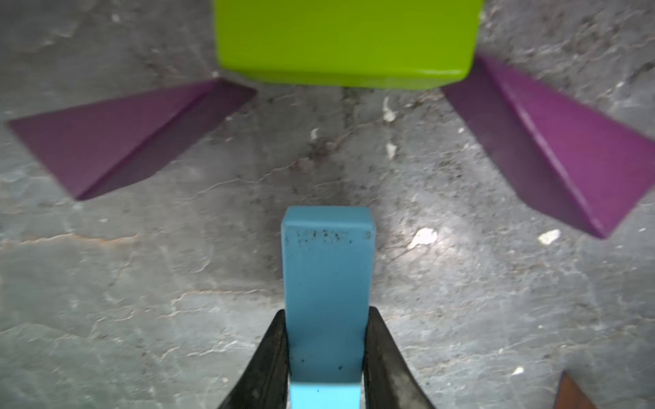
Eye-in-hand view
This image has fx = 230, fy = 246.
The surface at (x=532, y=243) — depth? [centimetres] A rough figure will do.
10 cm
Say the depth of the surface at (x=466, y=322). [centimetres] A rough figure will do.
11 cm
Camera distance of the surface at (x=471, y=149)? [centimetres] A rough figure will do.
9 cm
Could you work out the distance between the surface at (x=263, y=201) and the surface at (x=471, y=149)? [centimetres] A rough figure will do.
8 cm
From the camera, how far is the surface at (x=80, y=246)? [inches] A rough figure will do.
4 in
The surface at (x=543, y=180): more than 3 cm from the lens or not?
yes
